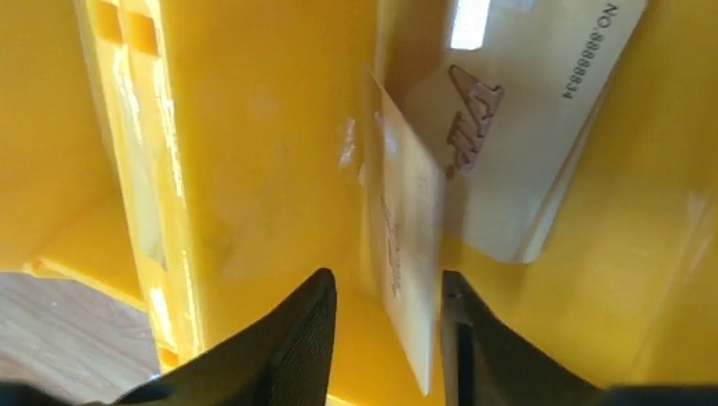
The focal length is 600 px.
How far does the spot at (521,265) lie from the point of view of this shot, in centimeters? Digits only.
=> 18.1
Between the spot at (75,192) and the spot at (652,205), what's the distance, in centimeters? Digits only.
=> 21.4
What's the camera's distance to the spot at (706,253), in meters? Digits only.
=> 0.147
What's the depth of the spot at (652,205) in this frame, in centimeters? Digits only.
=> 15.2
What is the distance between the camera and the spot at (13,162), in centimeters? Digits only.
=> 22.1
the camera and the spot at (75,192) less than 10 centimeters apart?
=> no
